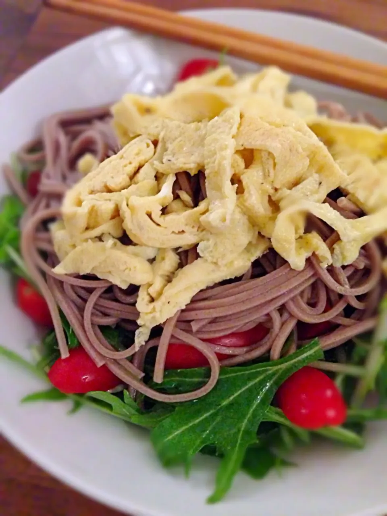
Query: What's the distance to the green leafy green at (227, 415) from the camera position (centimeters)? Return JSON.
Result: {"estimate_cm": 27.8}
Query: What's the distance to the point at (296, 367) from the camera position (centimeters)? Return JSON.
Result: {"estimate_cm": 27.7}
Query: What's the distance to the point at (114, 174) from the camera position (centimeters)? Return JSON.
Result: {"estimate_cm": 28.3}
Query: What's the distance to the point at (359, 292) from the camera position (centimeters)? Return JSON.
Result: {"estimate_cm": 28.1}
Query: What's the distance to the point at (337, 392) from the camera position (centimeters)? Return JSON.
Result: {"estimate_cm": 27.1}
